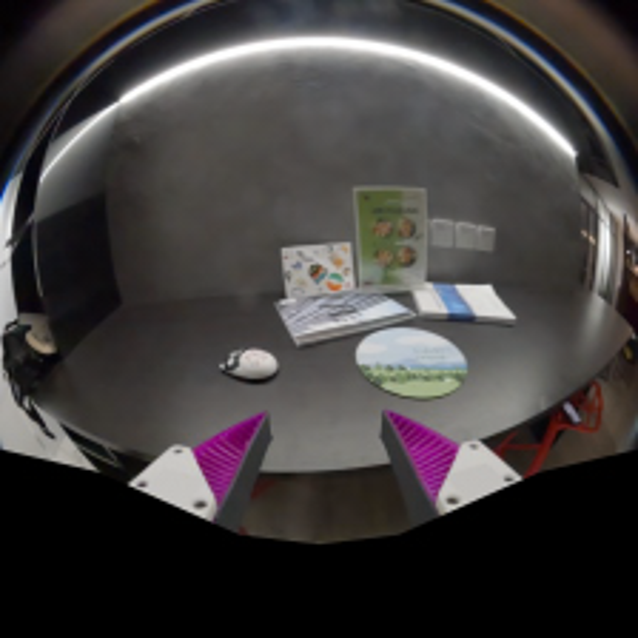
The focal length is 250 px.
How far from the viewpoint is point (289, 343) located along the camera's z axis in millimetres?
519

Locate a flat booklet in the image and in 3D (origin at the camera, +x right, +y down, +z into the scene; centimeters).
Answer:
[465,300], at (42.7, -5.2, 63.8)

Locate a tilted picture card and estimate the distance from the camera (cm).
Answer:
[317,272], 72.9 cm

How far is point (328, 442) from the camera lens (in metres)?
0.292

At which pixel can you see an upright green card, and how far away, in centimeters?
(388, 232), 65.8 centimeters

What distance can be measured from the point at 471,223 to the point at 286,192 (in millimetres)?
637

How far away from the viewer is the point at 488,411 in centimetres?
30.1

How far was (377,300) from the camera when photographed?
2.228 feet

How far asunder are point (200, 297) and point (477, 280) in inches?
39.84

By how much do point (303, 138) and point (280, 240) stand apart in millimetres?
331

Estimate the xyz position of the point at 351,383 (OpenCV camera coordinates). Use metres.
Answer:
(0.053, 0.107, 0.400)

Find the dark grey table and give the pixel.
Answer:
(172, 385)

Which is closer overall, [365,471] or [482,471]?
[482,471]

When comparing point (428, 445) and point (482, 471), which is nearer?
point (482, 471)

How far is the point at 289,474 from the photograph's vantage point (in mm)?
254

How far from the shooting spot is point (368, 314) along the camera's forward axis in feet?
1.956

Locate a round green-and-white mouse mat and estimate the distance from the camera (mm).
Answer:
[411,360], 439 mm

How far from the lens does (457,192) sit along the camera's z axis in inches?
26.27

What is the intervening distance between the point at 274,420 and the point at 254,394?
2.65 inches

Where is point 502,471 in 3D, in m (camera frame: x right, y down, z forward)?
(0.072, 0.060, 0.061)

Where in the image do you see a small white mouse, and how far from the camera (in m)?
(252, 363), 0.402 m

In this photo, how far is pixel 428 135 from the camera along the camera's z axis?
22.79 inches

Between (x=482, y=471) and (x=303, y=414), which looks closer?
(x=482, y=471)
